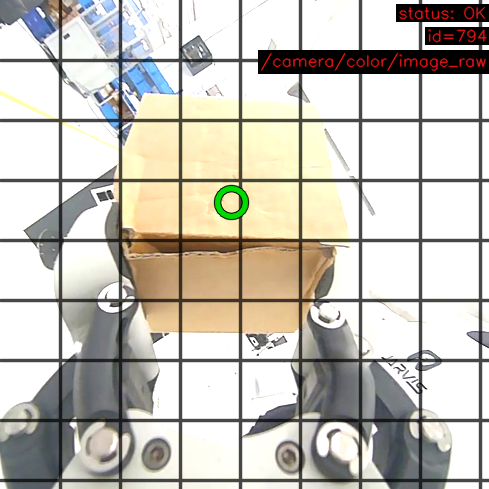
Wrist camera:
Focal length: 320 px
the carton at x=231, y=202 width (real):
7 cm
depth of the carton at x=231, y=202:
11 cm
